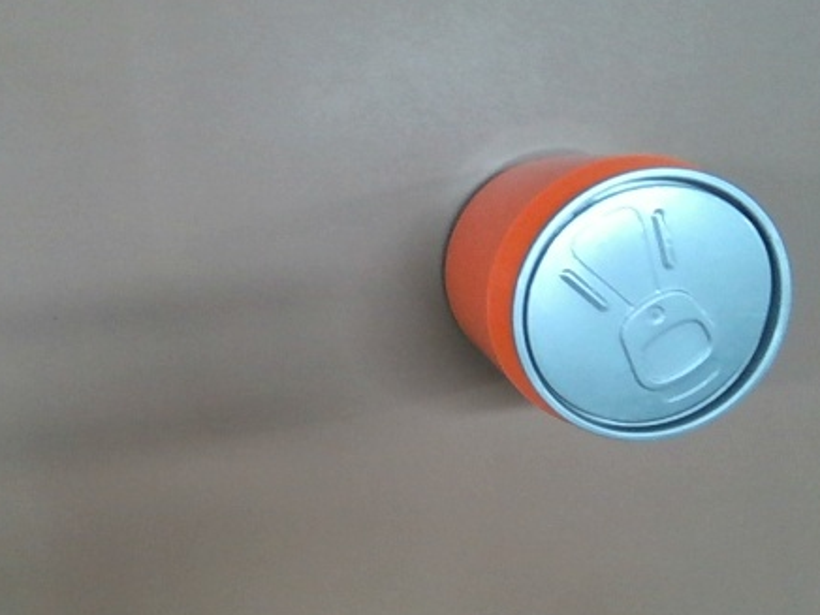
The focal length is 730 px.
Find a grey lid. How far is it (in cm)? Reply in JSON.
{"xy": [651, 313], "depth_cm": 42.8}
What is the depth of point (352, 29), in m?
0.574
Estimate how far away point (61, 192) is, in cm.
61.3
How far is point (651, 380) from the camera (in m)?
0.441
